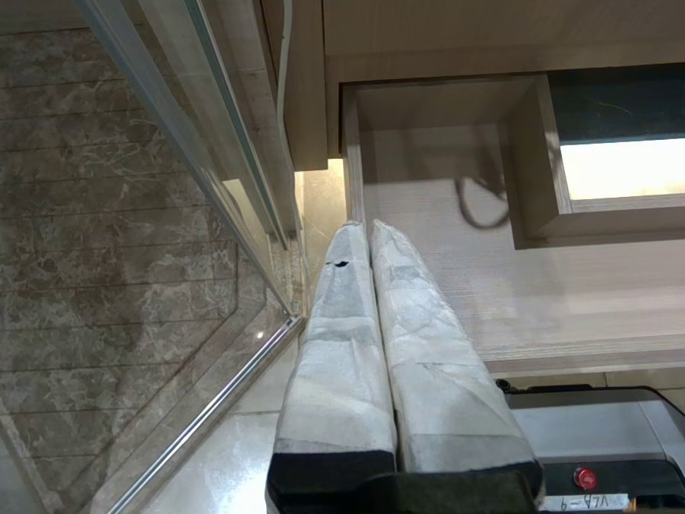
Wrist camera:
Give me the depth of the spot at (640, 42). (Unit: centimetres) 56 cm
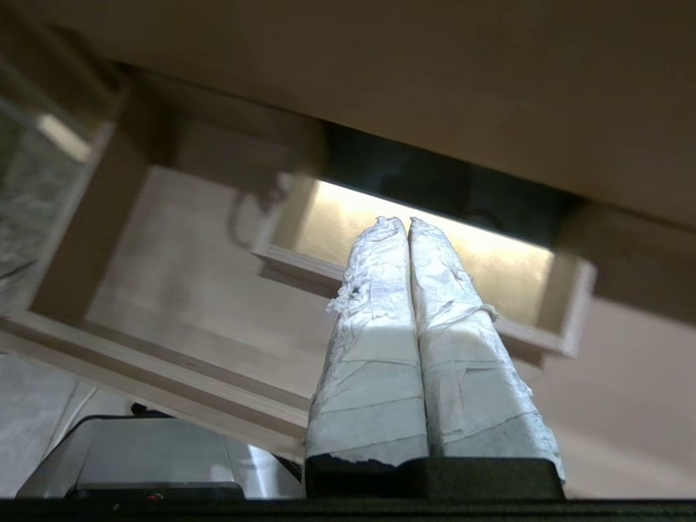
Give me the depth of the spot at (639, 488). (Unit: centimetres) 60 cm
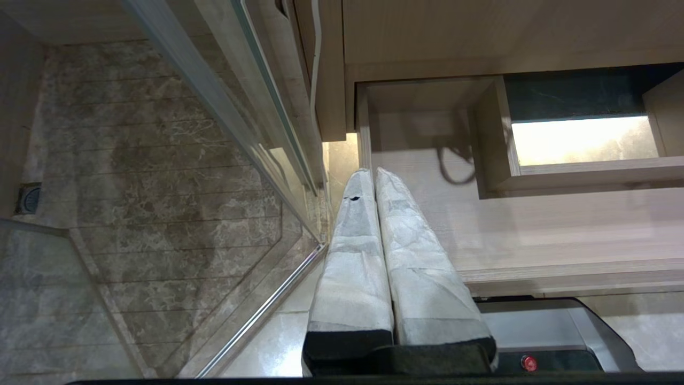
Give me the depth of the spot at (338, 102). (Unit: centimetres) 62 cm
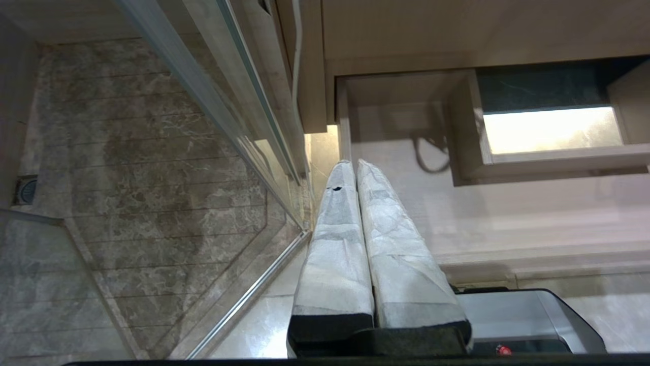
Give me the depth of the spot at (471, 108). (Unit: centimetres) 63 cm
